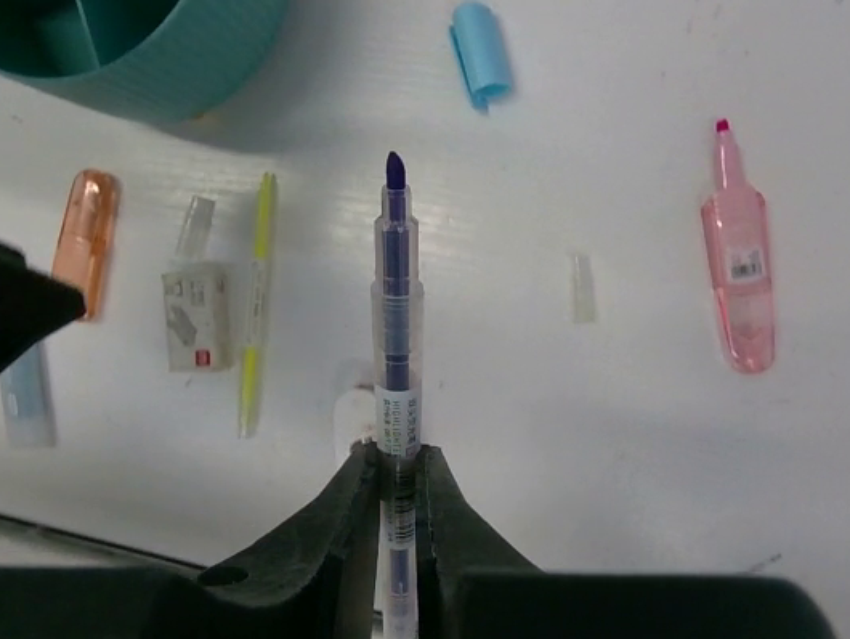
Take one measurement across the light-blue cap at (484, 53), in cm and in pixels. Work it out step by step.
True size: about 2.3 cm
Opposite edges: (457, 62), (504, 48)
Apparent size = sqrt((504 - 457)^2 + (62 - 48)^2) = 49 px
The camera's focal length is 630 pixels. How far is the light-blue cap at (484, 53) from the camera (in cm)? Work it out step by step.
Distance = focal length * true size / apparent size = 630 * 2.3 / 49 = 29.6 cm
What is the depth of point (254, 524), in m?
0.366
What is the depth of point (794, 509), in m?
0.314
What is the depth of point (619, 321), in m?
0.314
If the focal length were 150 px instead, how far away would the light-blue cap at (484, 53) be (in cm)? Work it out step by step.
Distance = focal length * true size / apparent size = 150 * 2.3 / 49 = 7.0 cm
